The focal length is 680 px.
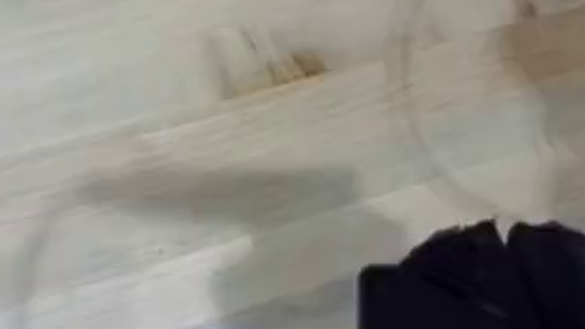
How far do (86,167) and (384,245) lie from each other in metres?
0.203

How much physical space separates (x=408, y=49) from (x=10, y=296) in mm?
308

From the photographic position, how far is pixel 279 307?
0.456 m

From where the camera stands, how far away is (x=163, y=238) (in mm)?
451

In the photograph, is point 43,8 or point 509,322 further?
point 43,8

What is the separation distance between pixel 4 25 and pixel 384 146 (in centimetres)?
25.7

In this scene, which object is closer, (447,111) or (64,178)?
(64,178)

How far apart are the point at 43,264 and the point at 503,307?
1.169ft

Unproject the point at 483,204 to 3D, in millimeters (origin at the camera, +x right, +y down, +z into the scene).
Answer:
(137, 29, 476)

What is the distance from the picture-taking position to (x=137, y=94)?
0.457 metres

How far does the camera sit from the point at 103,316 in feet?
1.454

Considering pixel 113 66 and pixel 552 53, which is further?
pixel 552 53

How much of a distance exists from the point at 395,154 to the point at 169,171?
0.505ft

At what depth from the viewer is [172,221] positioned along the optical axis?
0.453m

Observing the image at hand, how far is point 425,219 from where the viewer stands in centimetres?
47.1

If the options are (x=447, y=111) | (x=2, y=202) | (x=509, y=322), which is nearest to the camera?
(x=509, y=322)

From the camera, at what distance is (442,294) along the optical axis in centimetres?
15.4

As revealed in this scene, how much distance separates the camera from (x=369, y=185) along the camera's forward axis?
18.45 inches

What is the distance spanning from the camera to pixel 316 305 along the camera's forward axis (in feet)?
1.504

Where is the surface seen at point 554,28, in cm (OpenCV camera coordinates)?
(19.4, -10.0, 49.3)

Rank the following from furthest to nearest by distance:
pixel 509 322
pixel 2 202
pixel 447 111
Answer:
1. pixel 447 111
2. pixel 2 202
3. pixel 509 322

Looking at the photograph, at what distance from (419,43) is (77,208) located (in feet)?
0.840

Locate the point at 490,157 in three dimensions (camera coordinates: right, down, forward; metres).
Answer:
(0.143, -0.005, 0.480)
